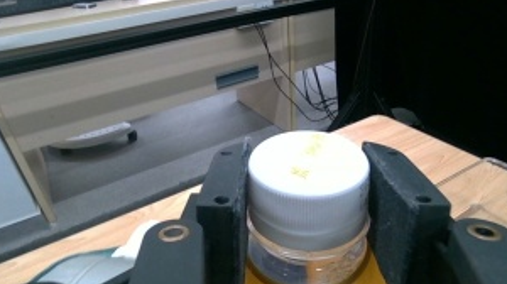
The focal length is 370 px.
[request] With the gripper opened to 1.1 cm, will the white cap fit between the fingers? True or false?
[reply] False
